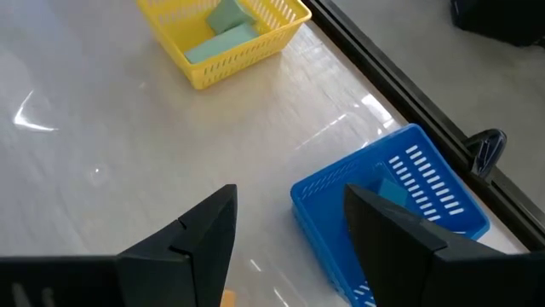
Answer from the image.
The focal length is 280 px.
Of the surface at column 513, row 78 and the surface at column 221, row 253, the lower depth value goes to the surface at column 221, row 253.
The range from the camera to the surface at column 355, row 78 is 35.5 cm.
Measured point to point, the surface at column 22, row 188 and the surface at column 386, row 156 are 33.2 cm apart.
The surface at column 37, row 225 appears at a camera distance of 21.8 cm.
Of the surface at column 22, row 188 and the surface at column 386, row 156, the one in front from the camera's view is the surface at column 22, row 188.
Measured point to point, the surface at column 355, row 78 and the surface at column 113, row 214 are 30.7 cm apart.
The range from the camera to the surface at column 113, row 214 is 23.3 cm.
